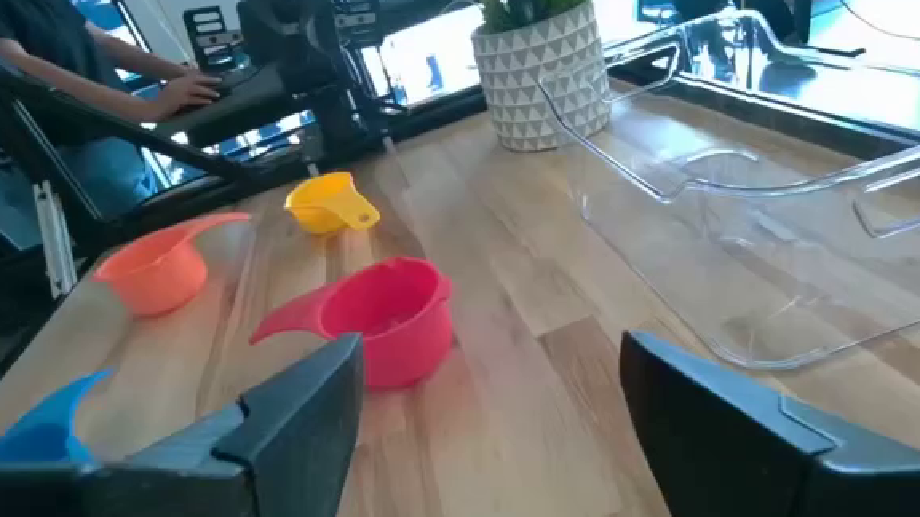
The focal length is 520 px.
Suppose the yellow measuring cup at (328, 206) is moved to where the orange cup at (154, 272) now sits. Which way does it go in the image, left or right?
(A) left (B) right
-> A
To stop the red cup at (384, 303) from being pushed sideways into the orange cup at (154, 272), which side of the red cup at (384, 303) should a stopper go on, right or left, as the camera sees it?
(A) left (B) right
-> A
